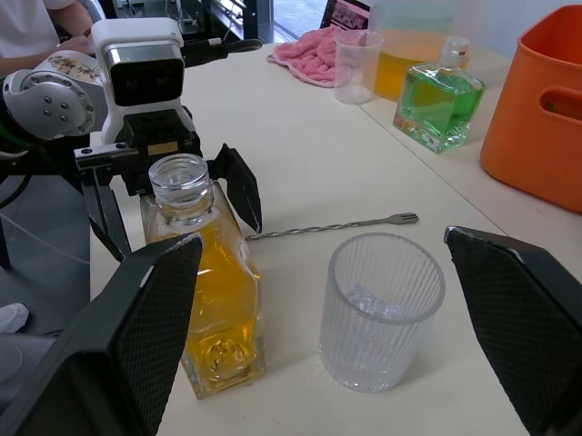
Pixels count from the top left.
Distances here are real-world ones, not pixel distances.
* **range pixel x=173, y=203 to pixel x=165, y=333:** 10.2 cm
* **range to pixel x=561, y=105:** 34.9 cm
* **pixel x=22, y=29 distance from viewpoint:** 85.1 cm
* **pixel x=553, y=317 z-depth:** 6.2 cm
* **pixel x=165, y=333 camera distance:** 7.4 cm
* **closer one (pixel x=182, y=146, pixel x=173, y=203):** Pixel x=173, y=203
